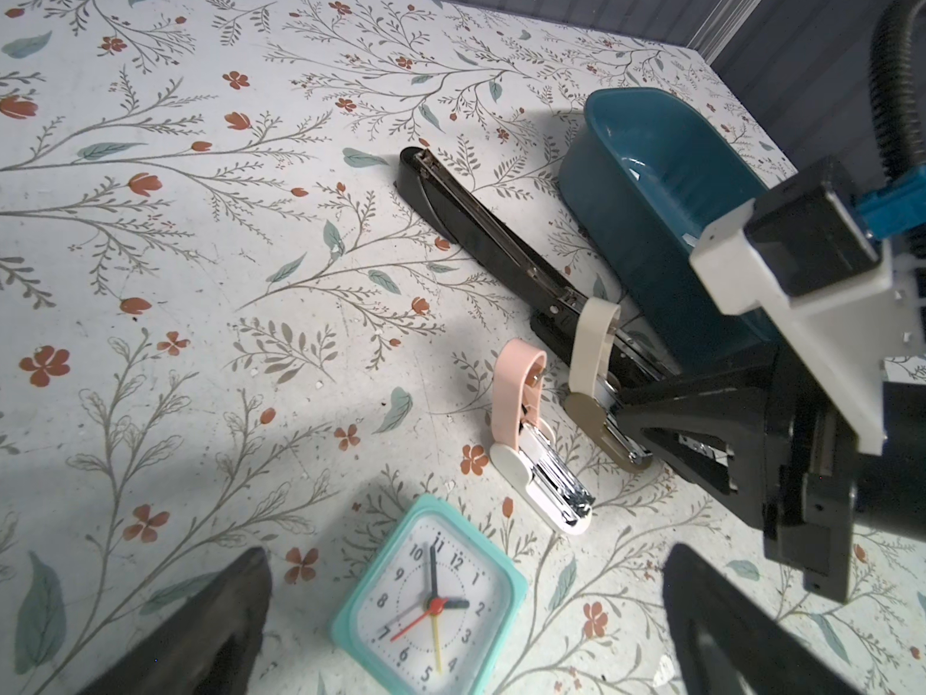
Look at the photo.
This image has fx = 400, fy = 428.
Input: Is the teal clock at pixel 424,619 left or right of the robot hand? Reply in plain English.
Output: Relative to the end effector, the teal clock at pixel 424,619 falls on the left.
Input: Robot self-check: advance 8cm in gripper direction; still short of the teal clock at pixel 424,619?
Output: No
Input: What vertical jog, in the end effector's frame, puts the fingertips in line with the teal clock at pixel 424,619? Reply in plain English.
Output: The TCP, moving up or down in the gripper frame to center on the teal clock at pixel 424,619, needs to go 7.7cm down.
